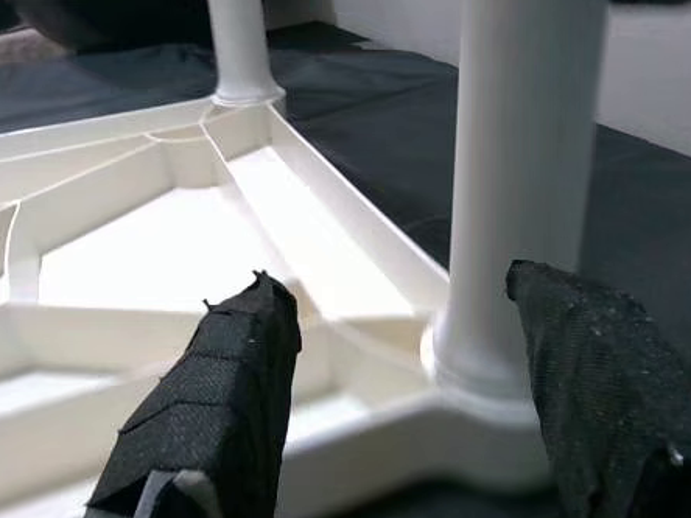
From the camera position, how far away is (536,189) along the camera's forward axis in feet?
0.496

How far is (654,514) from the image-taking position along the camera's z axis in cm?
6.3

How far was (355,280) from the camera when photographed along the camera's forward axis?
0.269m

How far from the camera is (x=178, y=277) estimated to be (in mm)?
281

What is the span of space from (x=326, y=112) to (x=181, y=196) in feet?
0.504

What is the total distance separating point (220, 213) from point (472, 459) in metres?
0.208

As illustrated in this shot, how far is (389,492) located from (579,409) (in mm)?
107

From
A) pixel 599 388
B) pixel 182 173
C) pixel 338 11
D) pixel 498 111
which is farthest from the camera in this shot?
pixel 338 11

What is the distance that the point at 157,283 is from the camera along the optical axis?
0.276 meters

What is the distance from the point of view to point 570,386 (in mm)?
80

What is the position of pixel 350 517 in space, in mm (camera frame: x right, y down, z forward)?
(1, 68, 168)

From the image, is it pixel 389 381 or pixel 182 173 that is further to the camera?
pixel 182 173

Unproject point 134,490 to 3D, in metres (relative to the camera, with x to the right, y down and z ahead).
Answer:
(-0.020, 0.022, 0.062)

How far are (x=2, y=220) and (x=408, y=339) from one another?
0.663 ft

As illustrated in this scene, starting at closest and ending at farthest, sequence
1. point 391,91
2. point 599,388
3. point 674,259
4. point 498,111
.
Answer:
point 599,388 < point 498,111 < point 674,259 < point 391,91

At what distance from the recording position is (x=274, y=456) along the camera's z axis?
0.082 metres

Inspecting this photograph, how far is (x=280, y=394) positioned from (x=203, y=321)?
15mm

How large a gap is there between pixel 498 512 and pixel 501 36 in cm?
12.0

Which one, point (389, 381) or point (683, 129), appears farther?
point (683, 129)

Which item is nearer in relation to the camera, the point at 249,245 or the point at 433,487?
the point at 433,487

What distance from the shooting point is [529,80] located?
5.53 inches

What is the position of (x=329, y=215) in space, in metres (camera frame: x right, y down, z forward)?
(-0.008, -0.023, 0.328)

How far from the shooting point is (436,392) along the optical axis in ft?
0.560
